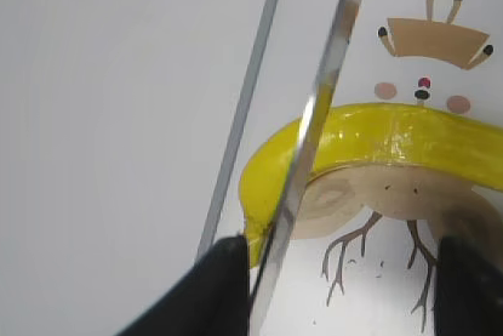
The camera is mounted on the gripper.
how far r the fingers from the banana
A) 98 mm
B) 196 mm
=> B)
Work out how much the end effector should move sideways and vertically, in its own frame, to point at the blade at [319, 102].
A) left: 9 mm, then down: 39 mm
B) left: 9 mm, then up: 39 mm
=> A)
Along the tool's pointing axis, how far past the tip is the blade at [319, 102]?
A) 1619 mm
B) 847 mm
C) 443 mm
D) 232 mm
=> D)
